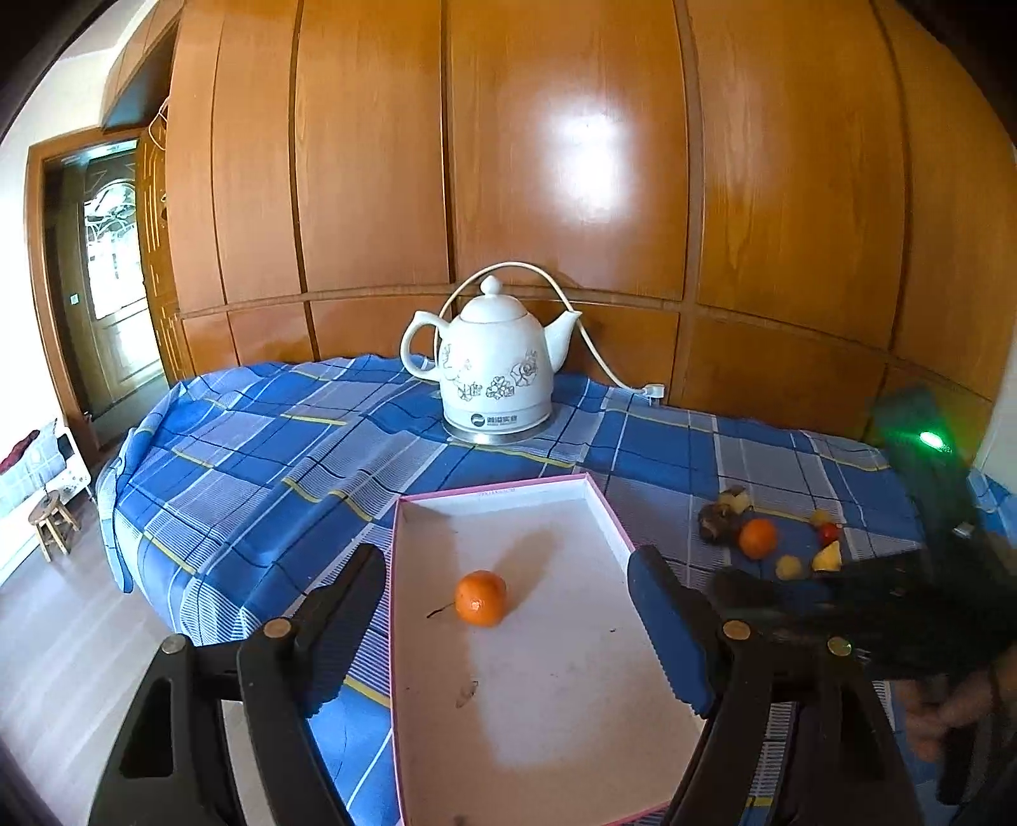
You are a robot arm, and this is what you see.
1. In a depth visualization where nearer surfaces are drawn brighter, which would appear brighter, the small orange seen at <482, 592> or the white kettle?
the small orange
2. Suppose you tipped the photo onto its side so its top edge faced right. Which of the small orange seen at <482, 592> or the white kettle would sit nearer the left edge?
the small orange
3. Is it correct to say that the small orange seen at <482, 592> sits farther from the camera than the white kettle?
no
